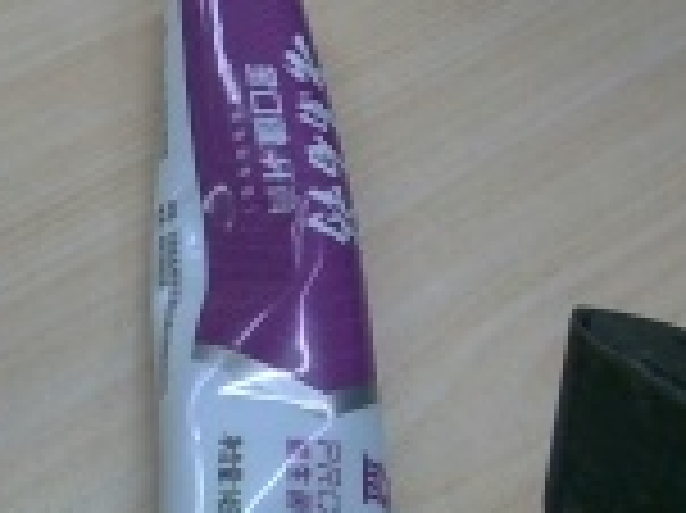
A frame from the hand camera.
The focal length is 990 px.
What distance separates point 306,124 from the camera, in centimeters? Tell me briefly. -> 18.7 cm.
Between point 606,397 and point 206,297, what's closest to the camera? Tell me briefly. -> Looks like point 606,397.
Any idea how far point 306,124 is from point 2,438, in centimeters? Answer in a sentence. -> They're about 7.9 cm apart.
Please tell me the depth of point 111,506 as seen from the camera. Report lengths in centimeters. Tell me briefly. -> 15.6 cm.
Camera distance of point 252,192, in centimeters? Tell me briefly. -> Somewhere near 17.7 cm.
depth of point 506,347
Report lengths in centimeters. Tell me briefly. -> Roughly 19.6 cm from the viewpoint.
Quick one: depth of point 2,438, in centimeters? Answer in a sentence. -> It's roughly 15.9 cm from the lens.
